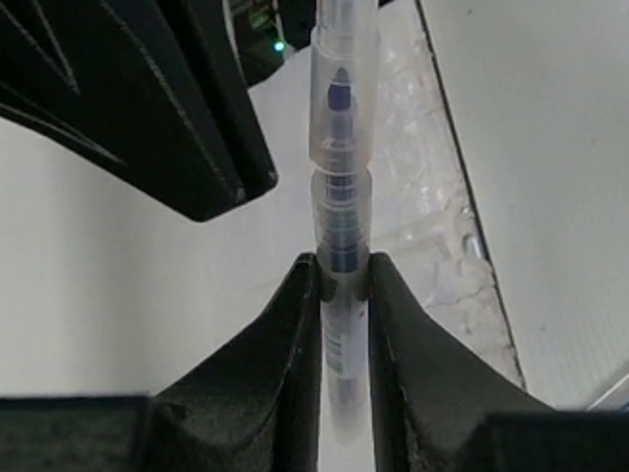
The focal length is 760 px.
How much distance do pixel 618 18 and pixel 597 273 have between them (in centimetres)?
12.0

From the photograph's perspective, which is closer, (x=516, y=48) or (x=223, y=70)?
(x=223, y=70)

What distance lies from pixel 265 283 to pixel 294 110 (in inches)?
3.94

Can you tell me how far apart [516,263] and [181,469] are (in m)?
0.332

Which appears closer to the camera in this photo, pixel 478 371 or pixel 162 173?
pixel 478 371

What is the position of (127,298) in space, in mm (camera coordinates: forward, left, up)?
(490, 118, -38)

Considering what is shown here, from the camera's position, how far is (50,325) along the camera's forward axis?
0.525m

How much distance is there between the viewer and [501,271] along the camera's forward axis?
0.356 metres

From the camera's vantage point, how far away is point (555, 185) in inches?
13.69

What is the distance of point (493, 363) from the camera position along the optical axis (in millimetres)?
348

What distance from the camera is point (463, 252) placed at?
364mm

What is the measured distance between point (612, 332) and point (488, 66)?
0.143 metres

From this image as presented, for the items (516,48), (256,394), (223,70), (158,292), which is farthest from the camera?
(158,292)

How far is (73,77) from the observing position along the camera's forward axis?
0.423 feet

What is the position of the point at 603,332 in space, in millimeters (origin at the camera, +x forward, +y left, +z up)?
(327, -126, -42)

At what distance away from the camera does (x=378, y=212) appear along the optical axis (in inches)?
15.42

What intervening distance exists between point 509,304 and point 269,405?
29.1 centimetres

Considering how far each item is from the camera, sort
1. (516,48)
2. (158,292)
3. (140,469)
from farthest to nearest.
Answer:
(158,292)
(516,48)
(140,469)

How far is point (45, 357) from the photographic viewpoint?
20.63 inches

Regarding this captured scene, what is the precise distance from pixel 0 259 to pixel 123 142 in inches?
18.95

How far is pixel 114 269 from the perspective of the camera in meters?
0.501

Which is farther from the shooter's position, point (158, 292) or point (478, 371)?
point (158, 292)

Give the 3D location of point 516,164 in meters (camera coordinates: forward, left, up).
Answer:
(0.359, -0.098, 0.035)
